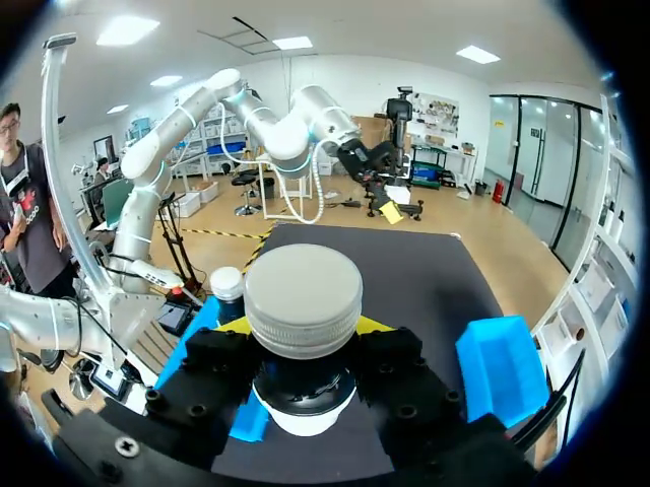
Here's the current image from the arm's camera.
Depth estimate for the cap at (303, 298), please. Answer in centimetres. 6.9
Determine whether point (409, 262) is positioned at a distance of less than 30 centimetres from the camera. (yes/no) no
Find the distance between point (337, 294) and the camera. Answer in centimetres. 7.0
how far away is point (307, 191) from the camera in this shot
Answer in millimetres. 3068
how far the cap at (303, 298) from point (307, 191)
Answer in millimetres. 3078
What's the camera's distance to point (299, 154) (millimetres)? 463
